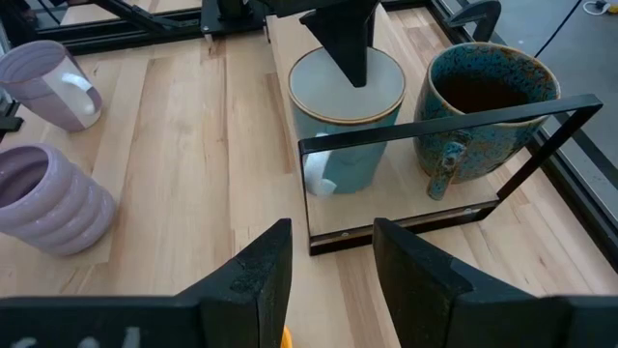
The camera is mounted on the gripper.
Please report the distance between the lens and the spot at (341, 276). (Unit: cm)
32.8 cm
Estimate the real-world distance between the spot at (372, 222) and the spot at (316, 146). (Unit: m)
0.146 m
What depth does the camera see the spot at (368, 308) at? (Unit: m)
0.309 m
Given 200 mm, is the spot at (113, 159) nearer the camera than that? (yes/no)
No
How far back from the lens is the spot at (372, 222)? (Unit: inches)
12.2 in
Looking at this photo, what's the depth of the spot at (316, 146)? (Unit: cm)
19.2 cm
